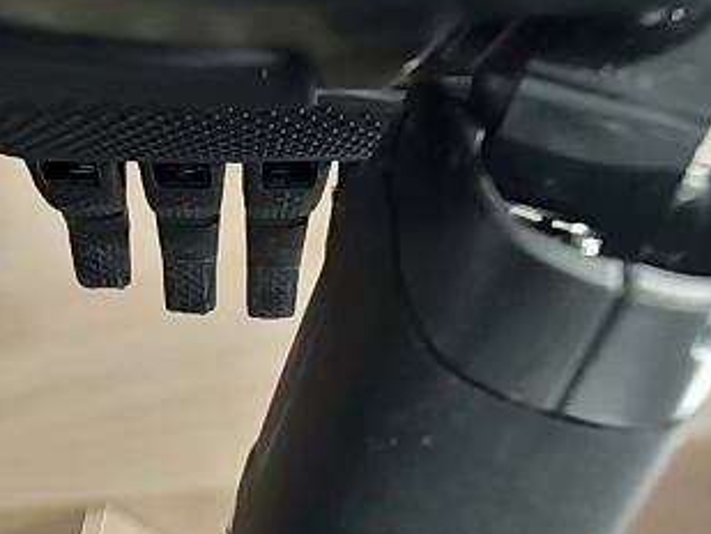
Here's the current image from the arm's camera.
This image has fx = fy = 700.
Q1. Which one is deeper in the image, the spot at pixel (37, 491) or the spot at pixel (431, 304)?
A) the spot at pixel (37, 491)
B) the spot at pixel (431, 304)
A1. A

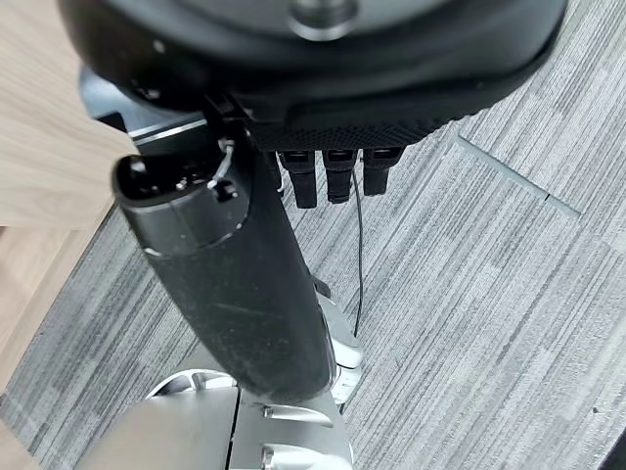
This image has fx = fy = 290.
Q2. Which one is deeper in the image, the spot at pixel (262, 444) or the spot at pixel (322, 281)?
A) the spot at pixel (262, 444)
B) the spot at pixel (322, 281)
A2. B

